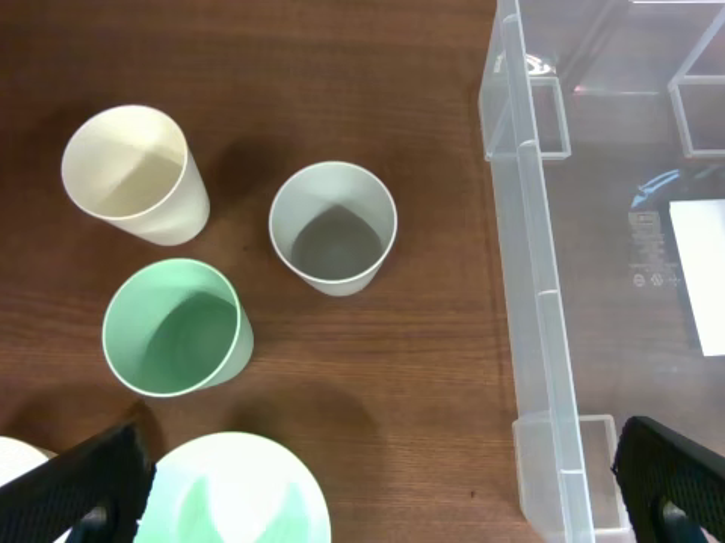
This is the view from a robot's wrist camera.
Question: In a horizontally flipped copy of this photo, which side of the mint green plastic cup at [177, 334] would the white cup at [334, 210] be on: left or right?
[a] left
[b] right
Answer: [a] left

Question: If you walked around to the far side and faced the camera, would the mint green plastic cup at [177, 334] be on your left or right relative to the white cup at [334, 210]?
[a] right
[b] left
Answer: [a] right

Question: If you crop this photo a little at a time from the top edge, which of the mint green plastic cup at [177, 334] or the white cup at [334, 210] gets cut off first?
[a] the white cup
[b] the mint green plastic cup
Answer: [a] the white cup

